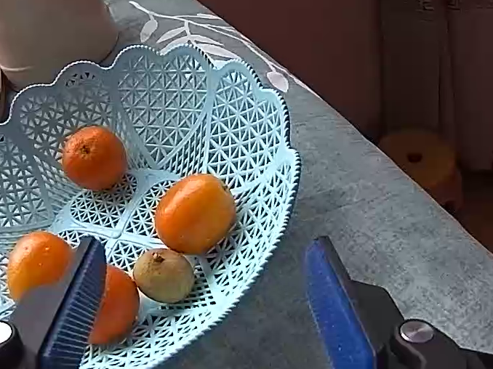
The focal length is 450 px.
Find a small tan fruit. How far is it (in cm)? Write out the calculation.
Location: (163, 276)
Endpoints: (133, 276), (193, 276)
Size in the image = 193 - 133 = 60 px
Real size ≈ 2.8 cm
Distance from the camera = focal length * real size / size in the image = 450 * 2.8 / 60 = 21.0 cm
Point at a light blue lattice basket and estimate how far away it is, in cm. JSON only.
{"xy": [184, 115], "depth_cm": 27.9}
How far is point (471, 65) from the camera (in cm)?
79.1
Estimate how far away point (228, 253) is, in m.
0.211
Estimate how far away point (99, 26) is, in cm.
40.8
